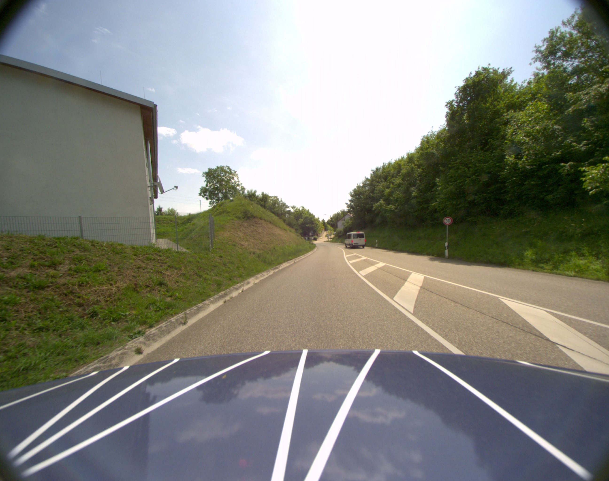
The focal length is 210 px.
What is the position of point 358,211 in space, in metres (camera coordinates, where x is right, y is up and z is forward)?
(11.05, 6.62, 44.92)

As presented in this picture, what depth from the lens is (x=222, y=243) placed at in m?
11.8

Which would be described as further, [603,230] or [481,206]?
[481,206]

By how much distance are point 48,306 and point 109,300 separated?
780 mm

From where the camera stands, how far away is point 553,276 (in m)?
8.29

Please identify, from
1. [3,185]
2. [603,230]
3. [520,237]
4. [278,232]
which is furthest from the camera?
[278,232]

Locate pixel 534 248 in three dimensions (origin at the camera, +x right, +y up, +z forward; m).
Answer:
(10.92, -0.26, 10.20)

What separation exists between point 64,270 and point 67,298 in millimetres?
947

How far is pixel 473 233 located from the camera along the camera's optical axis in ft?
50.4

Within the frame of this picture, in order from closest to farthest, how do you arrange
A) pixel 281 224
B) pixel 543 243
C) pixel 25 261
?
pixel 25 261 < pixel 543 243 < pixel 281 224

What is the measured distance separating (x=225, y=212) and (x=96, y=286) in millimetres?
17596

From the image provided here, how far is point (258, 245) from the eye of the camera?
15.2 meters

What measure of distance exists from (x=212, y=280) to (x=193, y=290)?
111 centimetres

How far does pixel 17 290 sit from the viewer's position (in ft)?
11.1

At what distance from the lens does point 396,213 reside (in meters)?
27.0

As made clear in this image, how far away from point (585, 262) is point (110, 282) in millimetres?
15096

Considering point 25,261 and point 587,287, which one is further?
point 587,287

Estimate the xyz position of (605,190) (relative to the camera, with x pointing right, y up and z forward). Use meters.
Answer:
(10.53, 1.85, 7.52)

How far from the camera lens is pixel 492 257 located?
1170 cm

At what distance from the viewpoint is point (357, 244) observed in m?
28.2

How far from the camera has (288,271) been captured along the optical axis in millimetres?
11816

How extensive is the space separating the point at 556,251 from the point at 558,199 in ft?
9.36

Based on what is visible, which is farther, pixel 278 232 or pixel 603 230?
pixel 278 232
